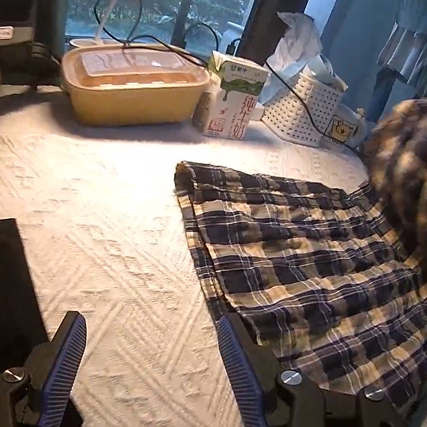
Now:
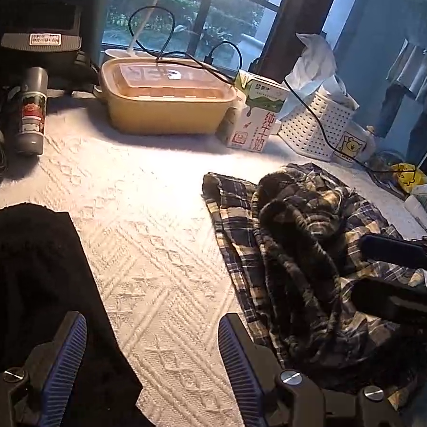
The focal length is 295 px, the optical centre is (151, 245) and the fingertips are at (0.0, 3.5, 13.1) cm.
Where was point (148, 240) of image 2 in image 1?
[102, 246]
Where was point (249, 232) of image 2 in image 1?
[228, 228]
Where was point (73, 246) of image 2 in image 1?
[14, 258]
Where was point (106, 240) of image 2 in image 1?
[54, 248]
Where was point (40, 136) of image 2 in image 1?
out of view
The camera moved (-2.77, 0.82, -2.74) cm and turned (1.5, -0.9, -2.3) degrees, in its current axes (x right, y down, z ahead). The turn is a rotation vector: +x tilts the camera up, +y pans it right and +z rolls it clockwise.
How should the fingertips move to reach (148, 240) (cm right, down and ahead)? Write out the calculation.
Same point in image 1: (102, 246)
Lens distortion: small
Without the rotation = (102, 246) rotated by (-1.5, 0.9, 2.3) degrees = (107, 252)
Parallax in x = 107 − 148 = -41 px
Pixels from centre = 107 − 151 = -44 px
Depth = (focal length × move right − pixels from centre × move ahead) ÷ parallax = (295 × (-2.77) − (-44) × (-2.74)) ÷ (-41) = (-817.15 − 120.56) ÷ (-41) = -937.71 ÷ (-41) = 22.9 cm
Right of the camera = (x − centre x) × depth ÷ focal length = (148 − 151) × 22.9 ÷ 295 = -0.2 cm
Down from the camera = (y − centre y) × depth ÷ focal length = (240 − 245) × 22.9 ÷ 295 = -0.4 cm
Offset = (right, down, depth) − fingertips = (-0.2, -0.4, 22.9) − (0.0, 3.5, 13.1) = (-0.2, -3.9, 9.8) cm
Would the fingertips close on that exact spot? no
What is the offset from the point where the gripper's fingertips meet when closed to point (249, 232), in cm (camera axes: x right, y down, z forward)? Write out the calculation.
Same point in image 1: (228, 228)
Lens distortion: too large to triangulate
Depth ≈ 24.4 cm
Right of the camera ≈ 8.4 cm
Down from the camera ≈ -1.1 cm
Offset = (right, down, depth) − fingertips = (8.4, -1.1, 24.4) − (0.0, 3.5, 13.1) = (8.4, -4.6, 11.3) cm
Would the fingertips close on that exact spot? no
